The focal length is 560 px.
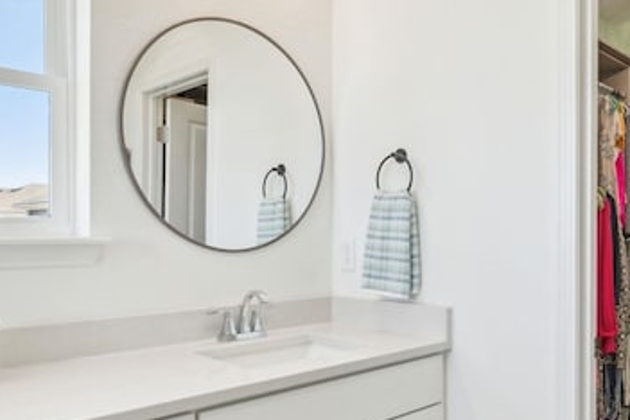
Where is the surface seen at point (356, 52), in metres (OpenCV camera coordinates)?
(0.17, -0.60, 2.20)

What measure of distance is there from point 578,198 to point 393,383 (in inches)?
29.3

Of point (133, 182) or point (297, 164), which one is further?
point (297, 164)

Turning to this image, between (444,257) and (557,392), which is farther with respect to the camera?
(444,257)

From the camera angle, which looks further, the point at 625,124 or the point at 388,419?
the point at 625,124

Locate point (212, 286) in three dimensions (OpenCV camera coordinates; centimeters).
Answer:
(-34, 26, 192)

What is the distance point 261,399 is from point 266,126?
1092mm

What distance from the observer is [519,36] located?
1.65 metres

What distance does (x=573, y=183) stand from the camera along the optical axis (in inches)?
57.7

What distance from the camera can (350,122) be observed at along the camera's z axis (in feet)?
7.22

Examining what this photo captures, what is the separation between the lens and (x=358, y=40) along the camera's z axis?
2.20 m

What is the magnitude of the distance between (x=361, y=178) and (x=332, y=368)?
89cm

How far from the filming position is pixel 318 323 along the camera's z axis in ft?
7.10

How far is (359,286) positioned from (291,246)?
0.30 metres

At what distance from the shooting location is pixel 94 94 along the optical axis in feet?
5.64

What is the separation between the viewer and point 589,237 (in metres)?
1.48

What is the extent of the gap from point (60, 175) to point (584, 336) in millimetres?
1546

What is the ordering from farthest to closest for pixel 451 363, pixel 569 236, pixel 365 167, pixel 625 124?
pixel 625 124 > pixel 365 167 > pixel 451 363 > pixel 569 236

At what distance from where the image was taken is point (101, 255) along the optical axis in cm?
169

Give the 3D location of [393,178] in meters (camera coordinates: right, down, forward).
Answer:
(0.29, -0.11, 2.01)

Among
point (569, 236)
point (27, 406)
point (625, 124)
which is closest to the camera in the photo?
point (27, 406)

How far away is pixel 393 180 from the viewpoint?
2010 millimetres

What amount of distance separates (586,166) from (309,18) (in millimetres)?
1249
